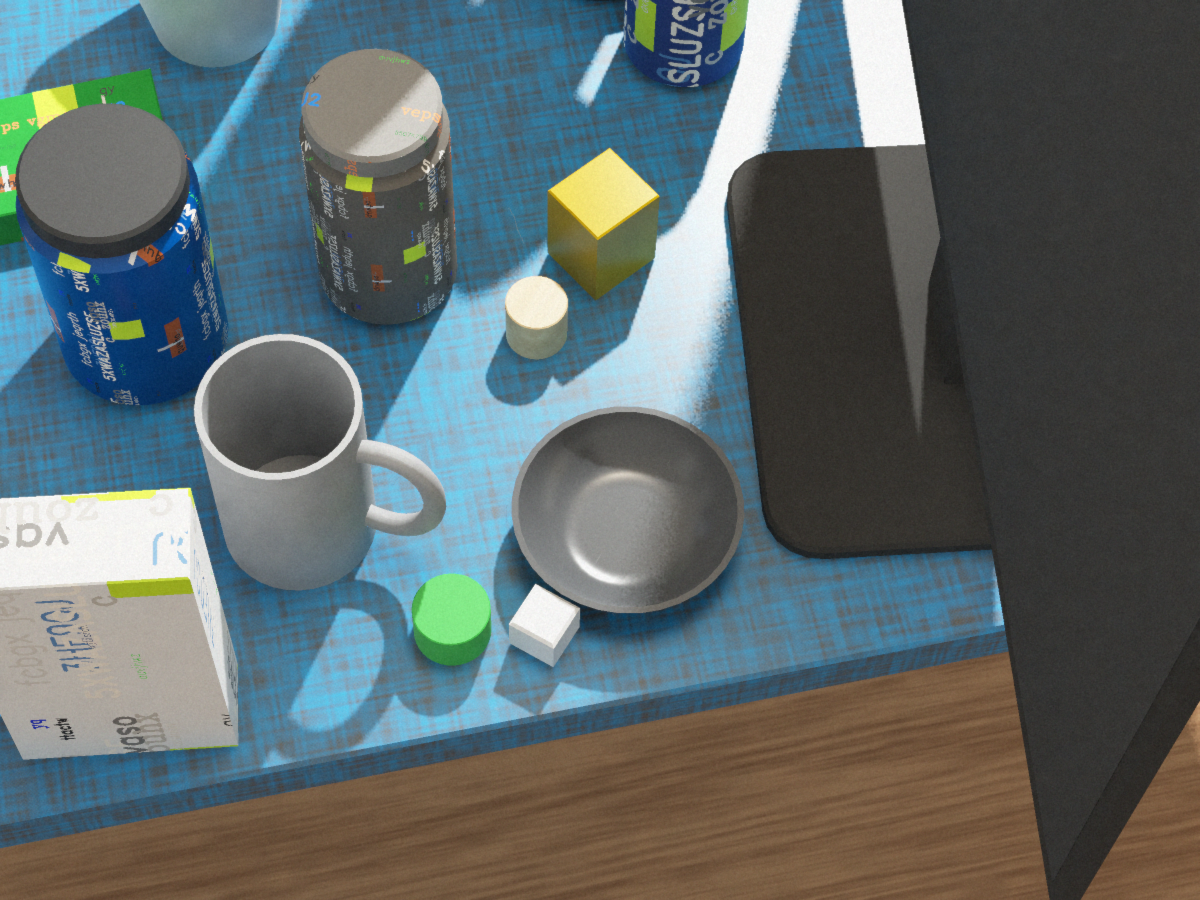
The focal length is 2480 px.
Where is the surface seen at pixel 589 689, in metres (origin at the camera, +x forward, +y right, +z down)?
(1.085, -0.005, 0.105)

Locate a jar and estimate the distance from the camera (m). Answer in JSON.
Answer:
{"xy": [122, 252], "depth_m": 1.037}

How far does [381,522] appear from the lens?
108.9 centimetres

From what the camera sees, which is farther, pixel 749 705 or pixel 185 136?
pixel 749 705

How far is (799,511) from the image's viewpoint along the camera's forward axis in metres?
1.117

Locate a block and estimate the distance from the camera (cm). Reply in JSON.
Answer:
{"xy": [602, 223], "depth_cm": 113.7}

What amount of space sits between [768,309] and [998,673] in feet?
2.139

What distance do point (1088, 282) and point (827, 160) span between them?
1.267 ft

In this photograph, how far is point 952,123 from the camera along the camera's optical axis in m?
1.050

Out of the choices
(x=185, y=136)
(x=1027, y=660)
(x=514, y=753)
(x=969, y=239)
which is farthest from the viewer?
(x=514, y=753)

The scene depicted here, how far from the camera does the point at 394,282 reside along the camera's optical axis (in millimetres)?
1133

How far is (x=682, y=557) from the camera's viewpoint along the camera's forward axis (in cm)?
111.1

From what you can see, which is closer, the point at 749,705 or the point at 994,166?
the point at 994,166

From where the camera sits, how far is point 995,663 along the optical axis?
1.750 m

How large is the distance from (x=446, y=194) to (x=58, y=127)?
0.564 ft

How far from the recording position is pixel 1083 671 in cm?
87.3

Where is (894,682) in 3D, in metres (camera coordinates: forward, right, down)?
(1.741, 0.207, 0.164)

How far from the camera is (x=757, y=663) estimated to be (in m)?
1.092

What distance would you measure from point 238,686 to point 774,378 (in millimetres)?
284
